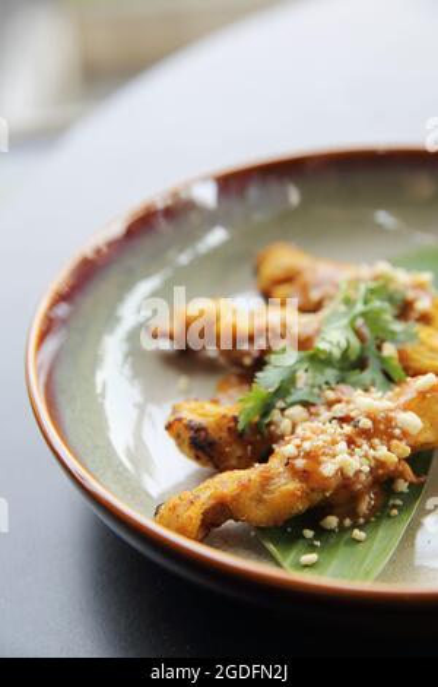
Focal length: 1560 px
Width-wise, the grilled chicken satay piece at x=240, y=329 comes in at 2.2 cm.
